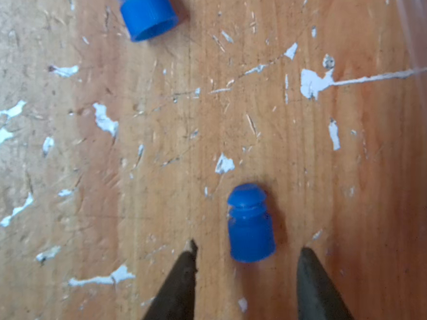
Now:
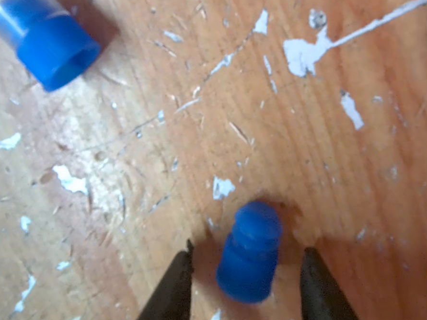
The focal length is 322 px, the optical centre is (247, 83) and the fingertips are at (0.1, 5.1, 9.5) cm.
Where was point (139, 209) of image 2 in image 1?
[152, 161]
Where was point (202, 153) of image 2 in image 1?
[218, 131]
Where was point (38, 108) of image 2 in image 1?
[102, 52]
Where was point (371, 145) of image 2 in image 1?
[340, 165]
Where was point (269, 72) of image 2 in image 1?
[286, 87]
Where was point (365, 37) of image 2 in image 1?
[356, 85]
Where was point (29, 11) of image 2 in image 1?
out of view
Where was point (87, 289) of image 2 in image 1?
[78, 221]
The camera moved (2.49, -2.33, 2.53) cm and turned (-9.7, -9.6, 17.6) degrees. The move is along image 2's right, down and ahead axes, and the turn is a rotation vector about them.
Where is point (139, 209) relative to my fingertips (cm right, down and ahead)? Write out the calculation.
In image 1: (152, 161)
Lens distortion: small
Without the rotation = (152, 161) rotated by (9.7, 9.6, -17.6) degrees = (228, 120)
Parallax in x = 228 − 139 = 89 px
Pixels from centre = 228 − 247 = -19 px
Depth = (focal length × move right − pixels from centre × move ahead) ÷ parallax = (322 × 2.49 − (-19) × 2.53) ÷ 89 = (801.78 − (-48.07)) ÷ 89 = 849.85 ÷ 89 = 9.5 cm
Right of the camera ≈ -3.2 cm
Down from the camera ≈ 3.5 cm
Offset = (right, down, depth) − fingertips = (-3.2, 3.5, 9.5) − (0.1, 5.1, 9.5) = (-3.3, -1.6, 0.0) cm
Between the fingers? maybe
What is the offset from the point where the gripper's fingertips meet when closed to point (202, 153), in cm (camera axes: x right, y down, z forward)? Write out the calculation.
In image 1: (218, 131)
Lens distortion: small
Without the rotation = (218, 131) rotated by (9.7, 9.6, -17.6) degrees = (279, 75)
Parallax in y = 75 − 153 = -78 px
Pixels from centre = 75 − 83 = -8 px
Depth = (focal length × move down − pixels from centre × move ahead) ÷ parallax = (322 × (-2.33) − (-8) × 2.53) ÷ (-78) = (-750.26 − (-20.24)) ÷ (-78) = -730.02 ÷ (-78) = 9.4 cm
Right of the camera = (x − centre x) × depth ÷ focal length = (202 − 247) × 9.4 ÷ 322 = -1.3 cm
Down from the camera = (y − centre y) × depth ÷ focal length = (153 − 83) × 9.4 ÷ 322 = 2.0 cm
Offset = (right, down, depth) − fingertips = (-1.3, 2.0, 9.4) − (0.1, 5.1, 9.5) = (-1.4, -3.1, -0.1) cm
Between the fingers? no
